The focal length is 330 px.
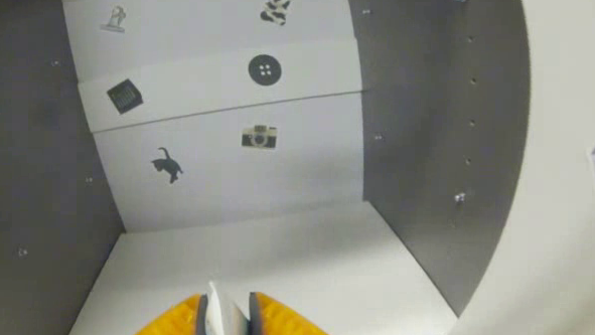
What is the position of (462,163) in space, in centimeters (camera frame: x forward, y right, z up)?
(22.3, 12.3, 0.3)

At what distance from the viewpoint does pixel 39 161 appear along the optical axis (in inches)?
9.32

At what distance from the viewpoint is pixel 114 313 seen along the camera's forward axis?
9.68 inches

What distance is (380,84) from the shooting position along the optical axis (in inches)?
13.47

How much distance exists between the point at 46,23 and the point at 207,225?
0.36 meters

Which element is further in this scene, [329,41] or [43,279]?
[329,41]

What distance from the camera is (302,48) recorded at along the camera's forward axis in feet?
1.22

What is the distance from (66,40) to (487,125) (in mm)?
440

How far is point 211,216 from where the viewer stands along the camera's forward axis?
0.42m

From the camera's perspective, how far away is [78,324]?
223 mm

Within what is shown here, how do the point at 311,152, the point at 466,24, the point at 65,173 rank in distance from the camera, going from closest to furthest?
1. the point at 466,24
2. the point at 65,173
3. the point at 311,152

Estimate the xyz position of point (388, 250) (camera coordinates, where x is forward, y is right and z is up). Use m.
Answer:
(0.328, 0.098, -0.098)

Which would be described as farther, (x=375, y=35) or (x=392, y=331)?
(x=375, y=35)

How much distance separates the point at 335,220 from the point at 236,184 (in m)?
0.14

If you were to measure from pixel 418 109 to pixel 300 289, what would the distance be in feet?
0.69

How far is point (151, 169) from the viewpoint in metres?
0.39

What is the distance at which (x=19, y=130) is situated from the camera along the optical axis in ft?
0.69

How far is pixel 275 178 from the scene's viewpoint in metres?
0.42

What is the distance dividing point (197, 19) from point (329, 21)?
0.517 feet

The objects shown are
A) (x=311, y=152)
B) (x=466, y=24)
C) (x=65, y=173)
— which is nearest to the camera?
(x=466, y=24)

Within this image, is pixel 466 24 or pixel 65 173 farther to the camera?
pixel 65 173

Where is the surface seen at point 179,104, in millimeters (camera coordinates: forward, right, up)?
(367, -137, 87)

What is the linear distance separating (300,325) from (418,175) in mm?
222
